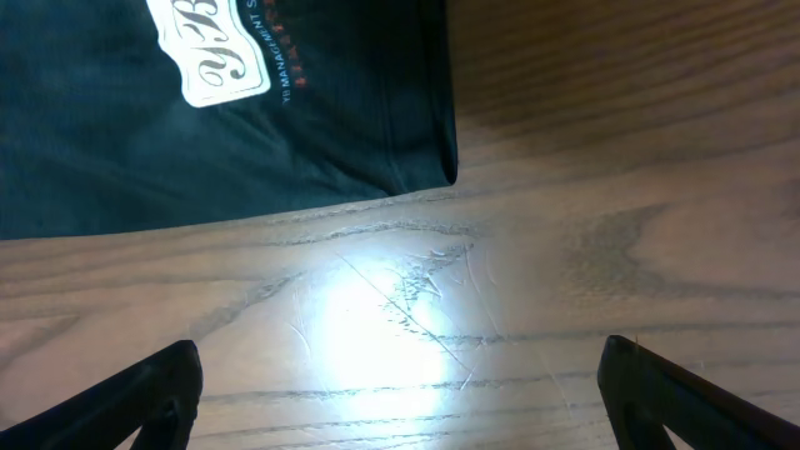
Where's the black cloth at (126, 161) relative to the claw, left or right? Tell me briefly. Should be left.
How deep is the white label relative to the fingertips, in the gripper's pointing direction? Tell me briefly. Roughly 0.106 m ahead of the tips.
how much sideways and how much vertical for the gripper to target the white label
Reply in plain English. 0.077 m to the left and 0.070 m up, then it's aligned.
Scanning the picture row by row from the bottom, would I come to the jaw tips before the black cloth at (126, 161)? Yes.
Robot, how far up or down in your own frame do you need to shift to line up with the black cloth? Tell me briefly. 0.022 m up in the tool frame.
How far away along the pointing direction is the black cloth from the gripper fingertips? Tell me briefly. About 0.101 m.
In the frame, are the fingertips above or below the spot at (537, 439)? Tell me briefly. The fingertips appear above the spot at (537, 439) in the frame.
